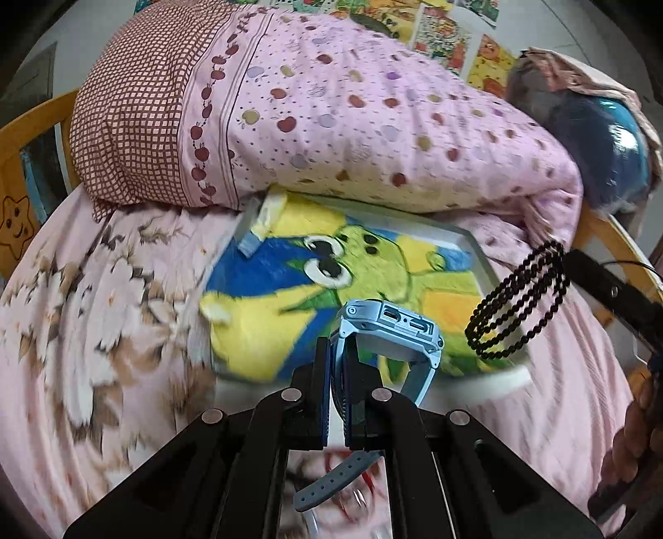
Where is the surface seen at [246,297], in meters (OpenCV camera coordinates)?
(-0.087, 0.018, 0.247)

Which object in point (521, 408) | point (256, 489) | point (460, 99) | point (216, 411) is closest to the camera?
point (256, 489)

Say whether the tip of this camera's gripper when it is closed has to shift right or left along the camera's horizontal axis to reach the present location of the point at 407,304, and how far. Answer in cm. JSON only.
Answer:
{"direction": "right", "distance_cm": 8.9}

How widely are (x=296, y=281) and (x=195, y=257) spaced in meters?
0.126

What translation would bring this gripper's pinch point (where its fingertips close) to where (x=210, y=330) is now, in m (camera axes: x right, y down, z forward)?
(-0.091, 0.004, 0.042)

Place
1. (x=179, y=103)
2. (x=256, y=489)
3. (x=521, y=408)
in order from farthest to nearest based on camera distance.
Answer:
(x=521, y=408) → (x=179, y=103) → (x=256, y=489)

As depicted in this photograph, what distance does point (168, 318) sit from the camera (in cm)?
21.4

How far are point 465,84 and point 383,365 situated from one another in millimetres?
478

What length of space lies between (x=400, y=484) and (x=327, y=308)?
0.738 feet

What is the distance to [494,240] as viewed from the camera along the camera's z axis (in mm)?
396

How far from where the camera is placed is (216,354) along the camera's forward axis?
0.173 metres

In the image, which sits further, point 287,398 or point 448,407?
point 448,407

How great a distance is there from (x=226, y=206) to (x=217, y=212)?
0.067 feet

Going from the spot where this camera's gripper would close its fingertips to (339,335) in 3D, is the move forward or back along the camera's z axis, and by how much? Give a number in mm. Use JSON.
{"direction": "back", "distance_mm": 20}

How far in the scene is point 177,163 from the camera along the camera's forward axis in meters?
0.234

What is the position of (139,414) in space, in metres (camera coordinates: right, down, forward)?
(-0.161, 0.112, 0.143)

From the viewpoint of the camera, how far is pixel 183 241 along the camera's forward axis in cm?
28.2

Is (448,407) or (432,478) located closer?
(432,478)

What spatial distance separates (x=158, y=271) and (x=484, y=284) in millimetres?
448

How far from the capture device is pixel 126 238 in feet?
0.847

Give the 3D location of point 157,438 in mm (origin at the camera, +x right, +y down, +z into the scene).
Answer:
(-139, 126, 136)

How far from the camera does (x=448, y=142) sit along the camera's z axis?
0.250 metres

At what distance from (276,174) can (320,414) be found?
25.9 centimetres

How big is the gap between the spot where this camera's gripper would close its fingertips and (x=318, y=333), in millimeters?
117

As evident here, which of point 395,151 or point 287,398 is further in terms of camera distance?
point 395,151

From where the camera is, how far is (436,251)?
0.378 meters

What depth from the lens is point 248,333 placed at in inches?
8.88
